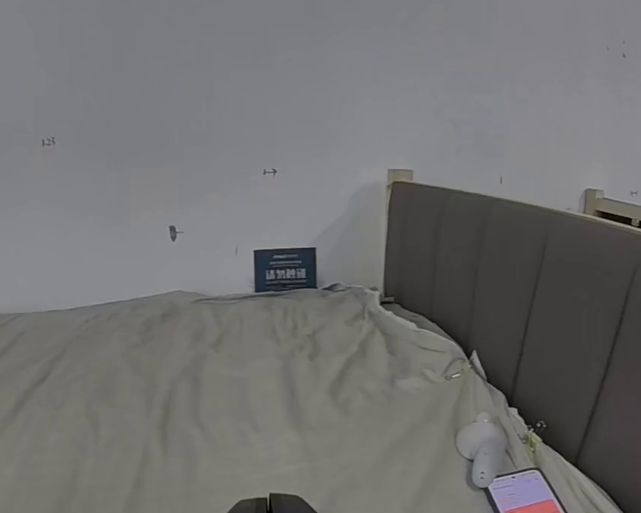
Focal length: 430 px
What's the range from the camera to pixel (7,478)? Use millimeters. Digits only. 386
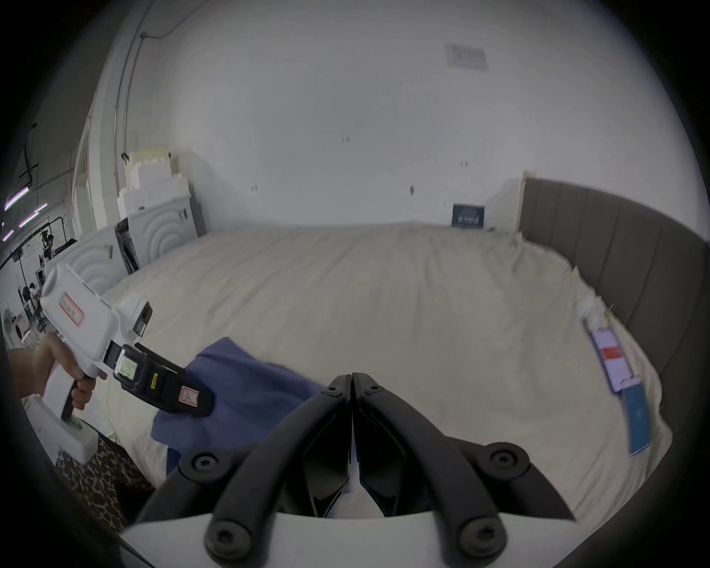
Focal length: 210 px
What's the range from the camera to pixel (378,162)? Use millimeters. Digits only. 957
